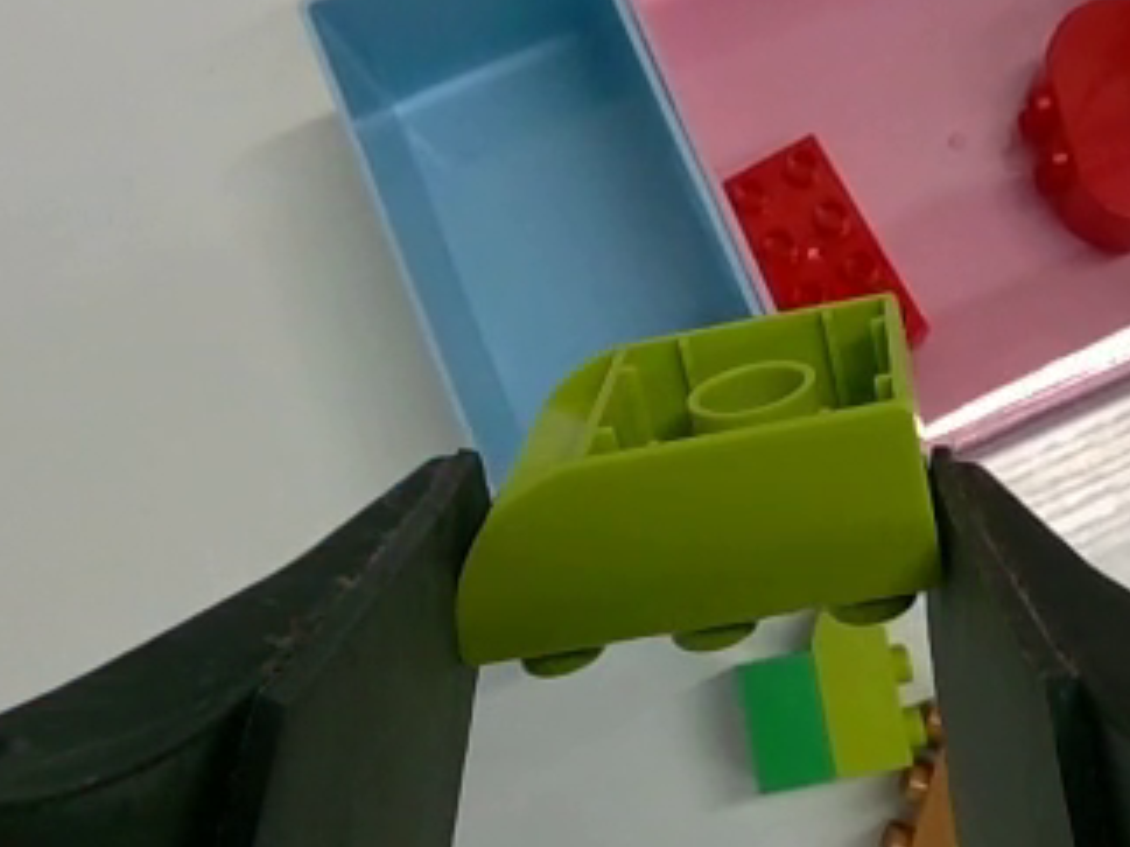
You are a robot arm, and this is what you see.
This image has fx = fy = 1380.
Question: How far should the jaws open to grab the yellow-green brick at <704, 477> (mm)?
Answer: 41 mm

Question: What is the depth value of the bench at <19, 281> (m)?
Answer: 0.393 m

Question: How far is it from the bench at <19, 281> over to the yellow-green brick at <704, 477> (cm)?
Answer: 34.2 cm

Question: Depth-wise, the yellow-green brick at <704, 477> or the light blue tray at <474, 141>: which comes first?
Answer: The yellow-green brick

